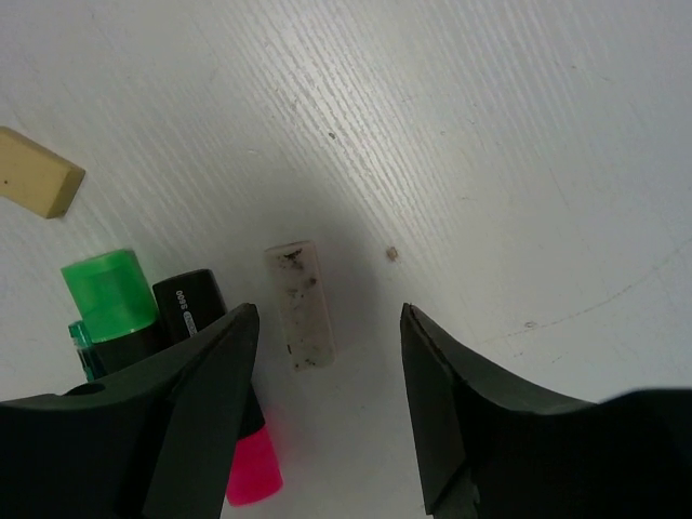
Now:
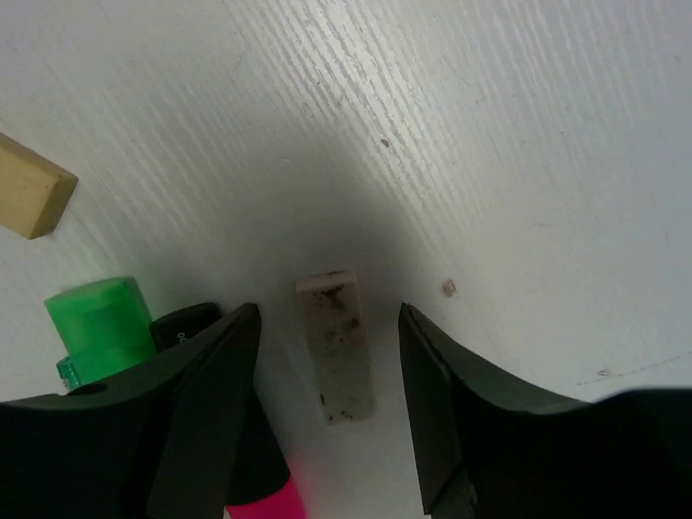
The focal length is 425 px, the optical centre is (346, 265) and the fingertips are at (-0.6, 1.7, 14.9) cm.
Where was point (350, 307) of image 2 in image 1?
[308, 268]
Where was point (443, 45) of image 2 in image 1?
[374, 57]
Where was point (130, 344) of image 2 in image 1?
[133, 303]
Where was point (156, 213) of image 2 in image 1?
[148, 197]
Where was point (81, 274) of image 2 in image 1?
[86, 250]
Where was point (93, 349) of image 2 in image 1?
[102, 306]
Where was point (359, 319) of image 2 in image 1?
[316, 278]
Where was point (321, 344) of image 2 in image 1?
[285, 299]
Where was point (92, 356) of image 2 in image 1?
[101, 312]
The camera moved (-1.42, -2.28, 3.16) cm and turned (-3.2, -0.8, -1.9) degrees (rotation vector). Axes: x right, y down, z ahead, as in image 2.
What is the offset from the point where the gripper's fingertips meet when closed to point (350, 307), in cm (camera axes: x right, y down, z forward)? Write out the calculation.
Match in image 1: (308, 268)
Lens distortion: small
With the camera's turn undone = (308, 268) rotated by (3.2, 0.8, 1.9) degrees = (314, 243)
Parallax in y = 243 - 307 = -64 px
Pixels from centre = 243 - 265 = -22 px
Depth = (focal length * move down - pixels from centre * move ahead) / parallax = (425 * (-2.28) - (-22) * 3.16) / (-64) = (-969 - (-69.52)) / (-64) = -899.48 / (-64) = 14.1 cm
Right of the camera = (x - centre x) * depth / focal length = (350 - 346) * 14.1 / 425 = 0.1 cm
Down from the camera = (y - centre y) * depth / focal length = (307 - 265) * 14.1 / 425 = 1.4 cm
From the fingertips = (right, down, depth) - fingertips = (0.1, 1.4, 14.1) - (-0.6, 1.7, 14.9) = (0.7, -0.3, -0.8) cm
Between the fingers? yes
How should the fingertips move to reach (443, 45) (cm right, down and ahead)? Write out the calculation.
Match in image 1: (374, 57)
Lens distortion: small
With the camera's turn undone = (374, 57) rotated by (3.2, 0.8, 1.9) degrees = (388, 28)
Parallax in x = 388 - 443 = -55 px
Pixels from centre = 388 - 346 = 42 px
Depth = (focal length * move right - pixels from centre * move ahead) / parallax = (425 * (-1.42) - 42 * 3.16) / (-55) = (-603.5 - 132.72) / (-55) = -736.22 / (-55) = 13.4 cm
Right of the camera = (x - centre x) * depth / focal length = (443 - 346) * 13.4 / 425 = 3.1 cm
Down from the camera = (y - centre y) * depth / focal length = (45 - 265) * 13.4 / 425 = -6.9 cm
From the fingertips = (right, down, depth) - fingertips = (3.1, -6.9, 13.4) - (-0.6, 1.7, 14.9) = (3.7, -8.6, -1.5) cm
Between the fingers? no
